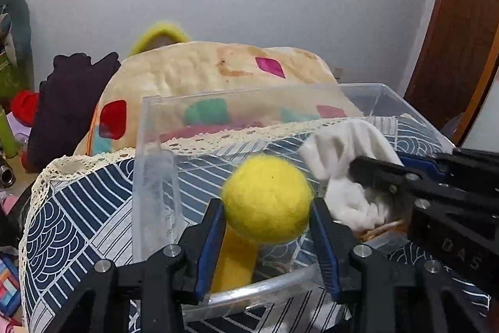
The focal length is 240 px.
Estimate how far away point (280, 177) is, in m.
0.113
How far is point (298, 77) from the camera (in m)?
0.731
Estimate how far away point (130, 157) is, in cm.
22.9
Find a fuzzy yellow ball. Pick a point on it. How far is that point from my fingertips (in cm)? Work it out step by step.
Where the fingertips would meet: at (268, 207), depth ≈ 13.1 cm
Fuzzy yellow ball: at (267, 194), depth ≈ 10.7 cm
Forward = object depth - fingertip depth = 10.7 - 13.1 = -2.4 cm
Right of the fingertips ≈ 0.0 cm
Down from the fingertips ≈ -1.3 cm
Total distance = √(forward² + right² + down²) = √((-2.4)² + 0.0² + (-1.3)²) = 2.7 cm
